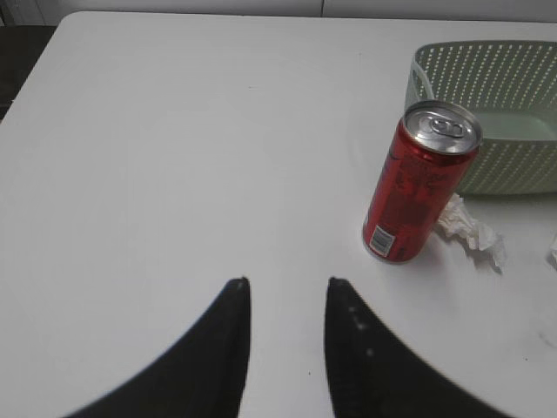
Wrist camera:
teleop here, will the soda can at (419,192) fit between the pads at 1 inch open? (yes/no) no
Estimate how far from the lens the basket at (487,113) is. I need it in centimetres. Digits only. 49
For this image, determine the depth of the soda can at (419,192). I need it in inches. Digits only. 12
